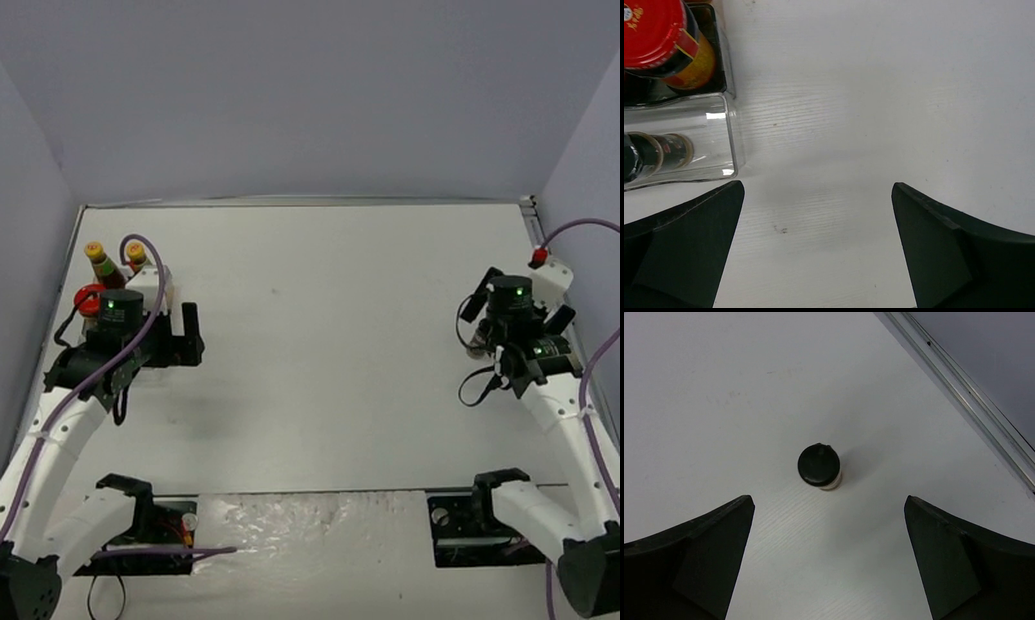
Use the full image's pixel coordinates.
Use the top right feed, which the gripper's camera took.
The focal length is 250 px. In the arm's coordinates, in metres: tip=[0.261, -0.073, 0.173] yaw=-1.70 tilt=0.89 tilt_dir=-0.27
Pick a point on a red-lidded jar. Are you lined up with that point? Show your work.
Red-lidded jar: pixel (656, 32)
Going straight down, the gripper lands at: (800, 170)
Gap right in the picture: about -0.099 m
Gap up in the picture: about 0.093 m
Picture right, in the arm's axes = (cos(yaw), sin(yaw)) = (cos(-1.70), sin(-1.70)) = (-0.129, -0.992)
Picture up, in the arm's axes = (-sin(yaw), cos(yaw)) = (0.992, -0.129)
Move = gap right * picture right + gap up * picture up = -0.099 * (-0.129, -0.992) + 0.093 * (0.992, -0.129) = (0.105, 0.086) m
New position = tip + move = (0.261, -0.073) + (0.105, 0.086) = (0.366, 0.013) m
Length of the move = sqrt(0.105^2 + 0.086^2) = 0.136 m
Lined up (within 0.02 m)? 0.136 >= 0.02, so no
